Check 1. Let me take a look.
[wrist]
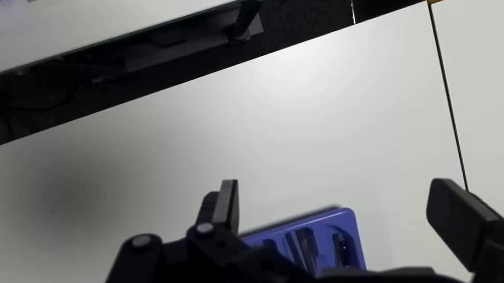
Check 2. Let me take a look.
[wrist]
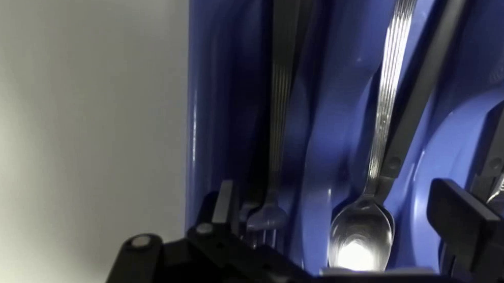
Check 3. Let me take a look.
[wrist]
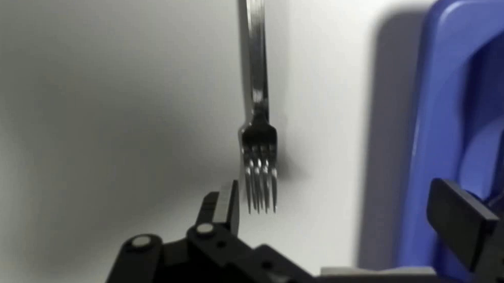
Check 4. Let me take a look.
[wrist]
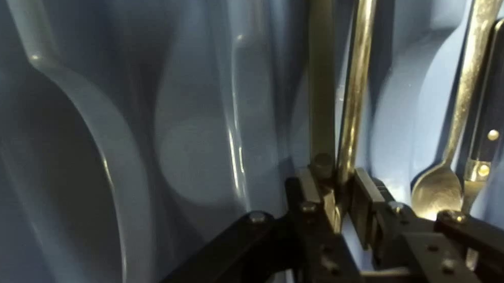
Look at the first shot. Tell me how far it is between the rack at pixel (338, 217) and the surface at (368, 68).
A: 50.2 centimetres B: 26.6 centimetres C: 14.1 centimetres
B: 26.6 centimetres
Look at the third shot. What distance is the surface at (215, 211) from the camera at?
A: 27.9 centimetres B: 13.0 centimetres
B: 13.0 centimetres
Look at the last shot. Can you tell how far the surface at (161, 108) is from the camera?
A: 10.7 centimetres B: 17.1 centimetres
B: 17.1 centimetres
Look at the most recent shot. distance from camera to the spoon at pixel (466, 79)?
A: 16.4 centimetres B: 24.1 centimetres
A: 16.4 centimetres
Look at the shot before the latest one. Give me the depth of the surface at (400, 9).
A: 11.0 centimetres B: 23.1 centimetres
B: 23.1 centimetres
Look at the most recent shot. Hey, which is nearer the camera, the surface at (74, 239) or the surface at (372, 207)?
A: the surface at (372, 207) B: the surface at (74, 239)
A: the surface at (372, 207)
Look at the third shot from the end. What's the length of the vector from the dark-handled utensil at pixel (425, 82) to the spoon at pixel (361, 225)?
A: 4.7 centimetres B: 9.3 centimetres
B: 9.3 centimetres
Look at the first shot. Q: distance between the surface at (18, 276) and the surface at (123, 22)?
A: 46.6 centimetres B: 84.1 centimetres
A: 46.6 centimetres
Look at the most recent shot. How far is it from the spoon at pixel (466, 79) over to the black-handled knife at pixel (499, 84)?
1.5 centimetres
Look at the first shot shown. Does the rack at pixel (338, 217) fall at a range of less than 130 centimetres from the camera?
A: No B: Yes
B: Yes
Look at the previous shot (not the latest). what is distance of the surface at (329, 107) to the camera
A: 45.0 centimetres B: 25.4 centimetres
B: 25.4 centimetres
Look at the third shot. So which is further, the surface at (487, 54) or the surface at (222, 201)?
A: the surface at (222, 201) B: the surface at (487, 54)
B: the surface at (487, 54)
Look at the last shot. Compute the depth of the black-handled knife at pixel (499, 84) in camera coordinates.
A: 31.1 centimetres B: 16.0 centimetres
B: 16.0 centimetres
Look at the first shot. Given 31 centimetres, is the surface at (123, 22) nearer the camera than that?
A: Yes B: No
B: No
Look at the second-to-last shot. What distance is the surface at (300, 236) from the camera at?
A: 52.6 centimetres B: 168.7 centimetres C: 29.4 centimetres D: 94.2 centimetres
C: 29.4 centimetres
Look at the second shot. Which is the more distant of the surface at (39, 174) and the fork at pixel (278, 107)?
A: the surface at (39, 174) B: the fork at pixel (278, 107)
A: the surface at (39, 174)
